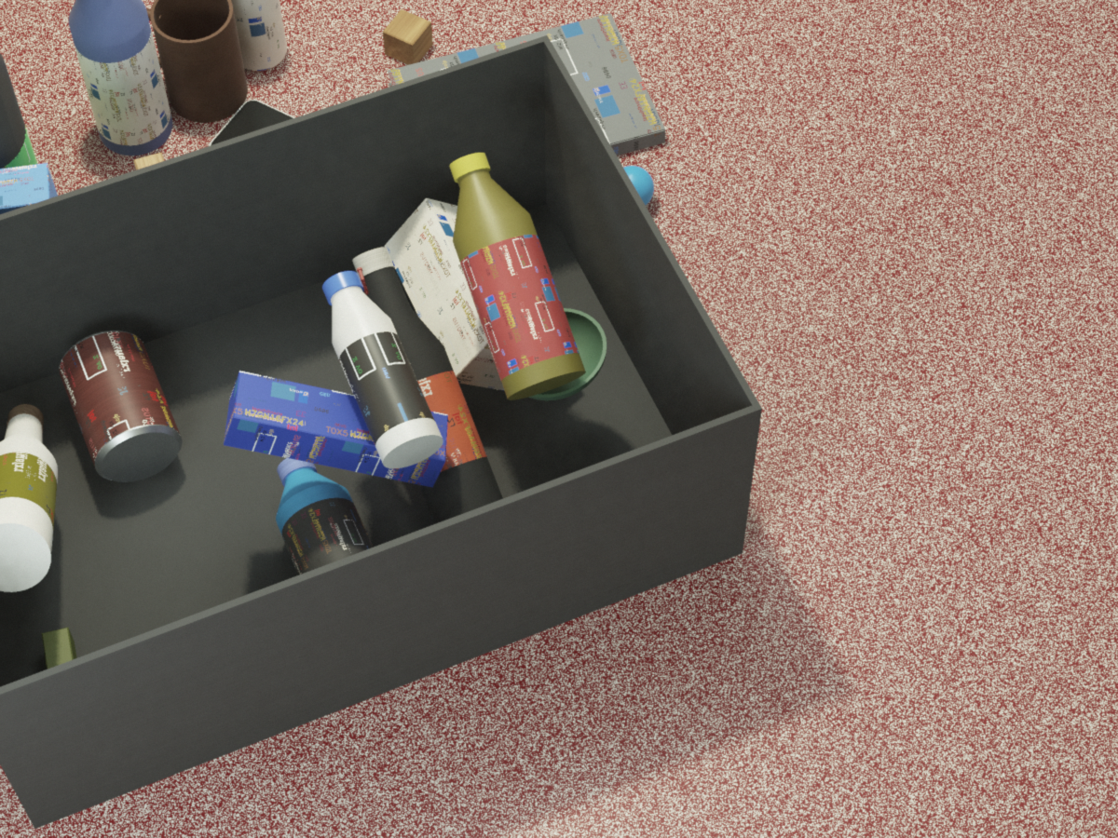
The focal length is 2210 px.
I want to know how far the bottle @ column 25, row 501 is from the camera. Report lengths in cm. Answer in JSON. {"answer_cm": 169}
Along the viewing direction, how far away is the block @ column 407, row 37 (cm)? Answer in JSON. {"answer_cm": 207}
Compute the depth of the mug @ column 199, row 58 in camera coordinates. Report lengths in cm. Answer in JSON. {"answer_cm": 199}
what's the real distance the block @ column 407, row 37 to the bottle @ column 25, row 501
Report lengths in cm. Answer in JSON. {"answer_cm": 63}
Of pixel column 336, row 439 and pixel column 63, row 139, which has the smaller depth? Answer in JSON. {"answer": "pixel column 336, row 439"}
